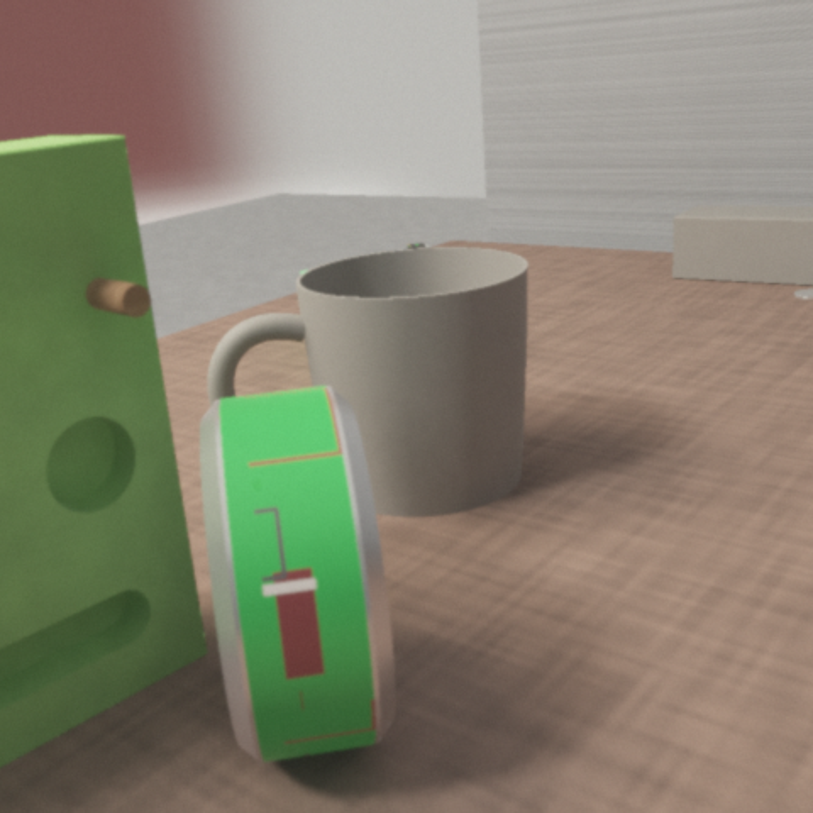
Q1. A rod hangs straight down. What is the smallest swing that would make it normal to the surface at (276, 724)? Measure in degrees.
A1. 71 deg

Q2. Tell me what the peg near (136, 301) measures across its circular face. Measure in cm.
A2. 0.8 centimeters

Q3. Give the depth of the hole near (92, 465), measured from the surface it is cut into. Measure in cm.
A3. 1.0 centimeters

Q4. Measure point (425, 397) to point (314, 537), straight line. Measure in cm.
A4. 14.4 centimeters

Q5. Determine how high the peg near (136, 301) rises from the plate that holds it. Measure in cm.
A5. 1.7 centimeters

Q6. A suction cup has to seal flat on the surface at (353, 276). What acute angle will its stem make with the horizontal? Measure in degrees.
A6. 2 deg

